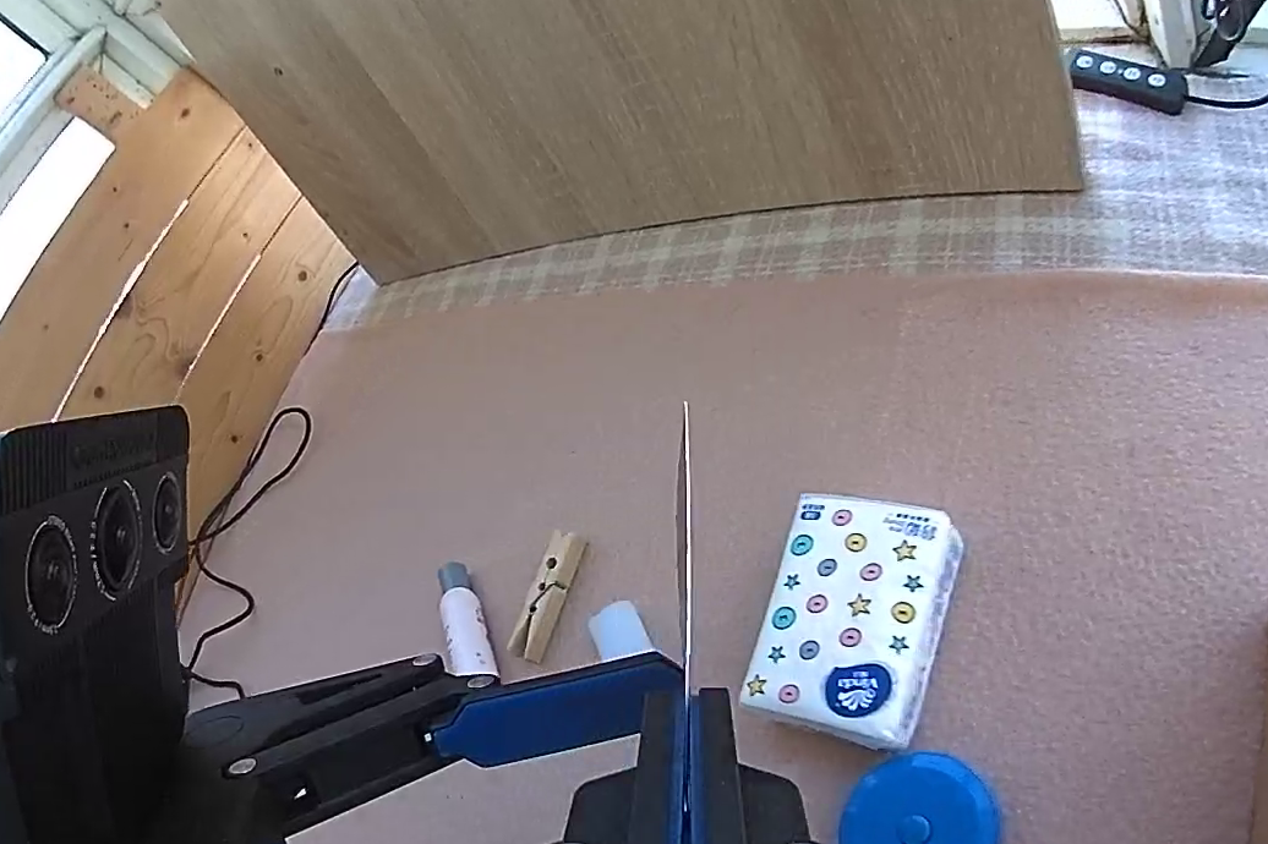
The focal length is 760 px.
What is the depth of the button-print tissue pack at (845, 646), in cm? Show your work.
True span ≈ 7.6 cm
Edge pixels: (820, 735), (887, 502)
Apparent span = √((887 - 820)² + (735 - 502)²) = 242 px
Distance from the camera = focal length · true span / apparent span = 760 · 7.6 / 242 = 23.9 cm
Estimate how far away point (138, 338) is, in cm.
50.2
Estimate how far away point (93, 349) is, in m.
0.470
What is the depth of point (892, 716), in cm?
21.1
